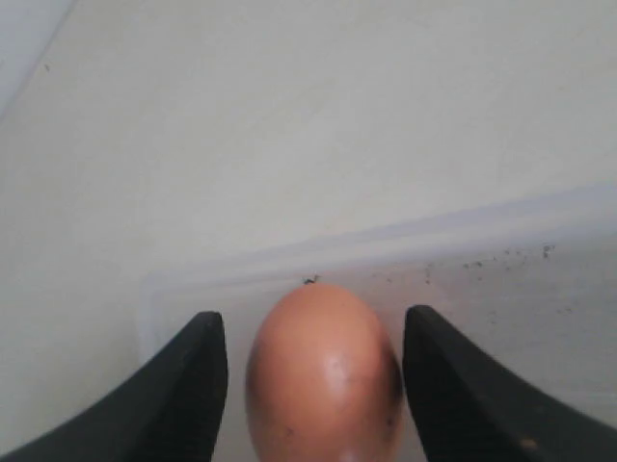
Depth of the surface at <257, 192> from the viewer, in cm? In camera coordinates, the surface at <257, 192> has a depth of 18.7cm.
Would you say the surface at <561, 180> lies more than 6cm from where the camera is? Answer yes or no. Yes.
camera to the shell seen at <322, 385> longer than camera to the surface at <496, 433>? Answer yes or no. Yes.
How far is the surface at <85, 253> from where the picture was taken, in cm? Looking through the camera, the surface at <85, 253> is about 26.8cm away.
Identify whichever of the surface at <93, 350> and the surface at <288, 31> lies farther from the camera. In terms of distance to the camera, between the surface at <93, 350> and the surface at <288, 31> the larger belongs to the surface at <93, 350>.
